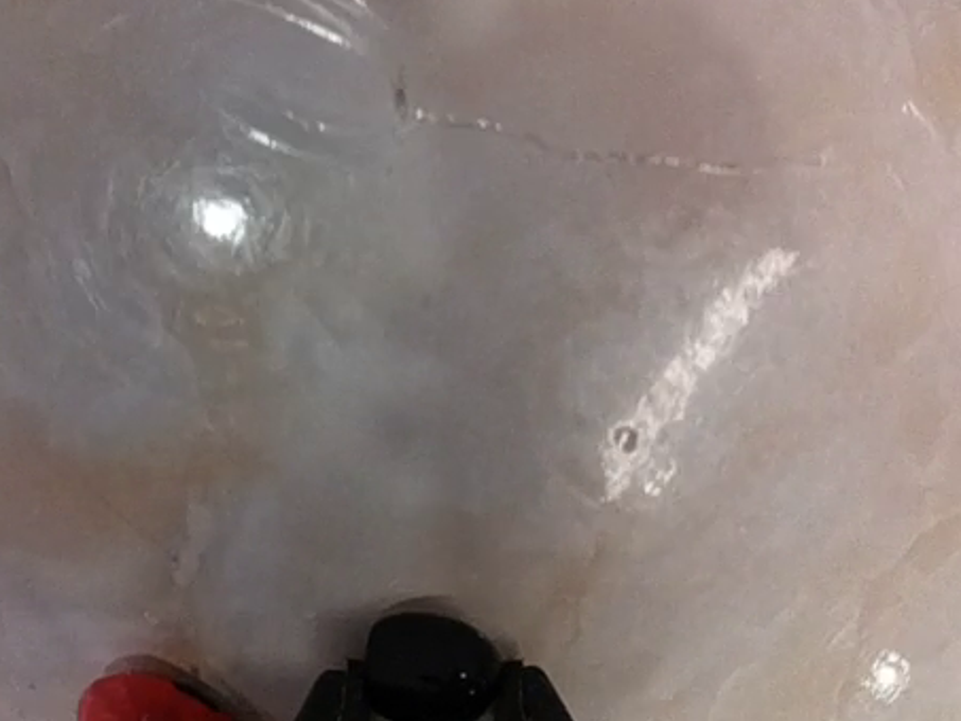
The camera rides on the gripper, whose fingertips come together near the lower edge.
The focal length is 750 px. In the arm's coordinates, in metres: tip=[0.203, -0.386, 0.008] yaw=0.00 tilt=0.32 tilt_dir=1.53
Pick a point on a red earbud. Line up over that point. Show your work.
Red earbud: pixel (136, 713)
Going straight down, the gripper lands at: (429, 698)
Offset right in the image ~ -0.038 m
Offset up in the image ~ 0.003 m
Image right, in the arm's axes = (cos(yaw), sin(yaw)) = (cos(0.00), sin(0.00)) = (1.000, 0.000)
Image up, in the arm's axes = (-sin(yaw), cos(yaw)) = (0.000, 1.000)
Move = offset right * image right + offset up * image up = -0.038 * (1.000, 0.000) + 0.003 * (0.000, 1.000) = (-0.038, 0.003) m
Target = tip + move = (0.203, -0.386) + (-0.038, 0.003) = (0.165, -0.383) m
Distance to move = sqrt((-0.038)**2 + 0.003**2) = 0.038 m
Already lined up (within 0.02 m)? 0.038 >= 0.02, so no
